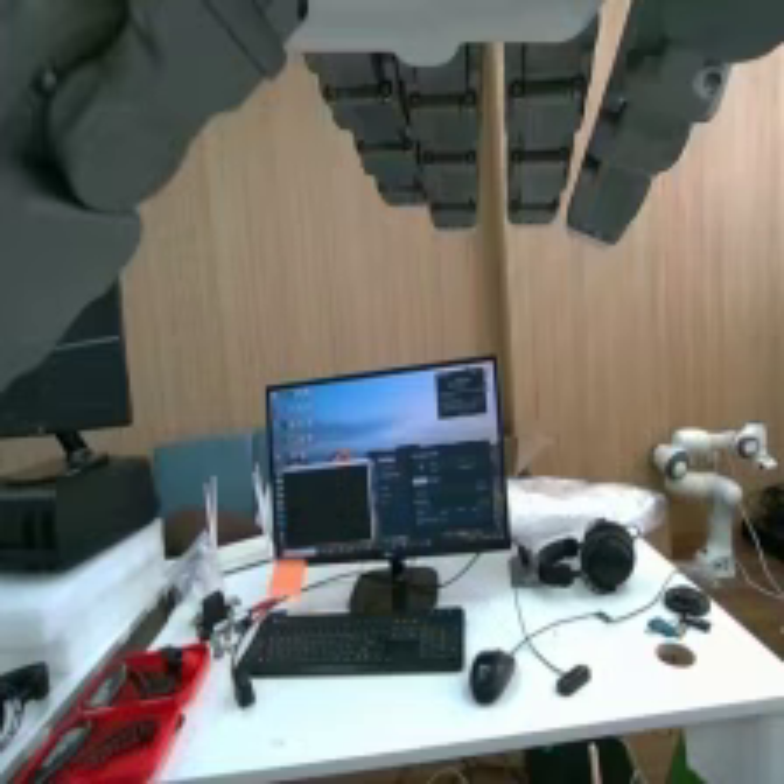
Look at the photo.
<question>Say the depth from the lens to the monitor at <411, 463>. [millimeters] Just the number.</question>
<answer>1077</answer>
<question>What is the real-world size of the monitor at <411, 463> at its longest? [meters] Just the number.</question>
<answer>0.531</answer>
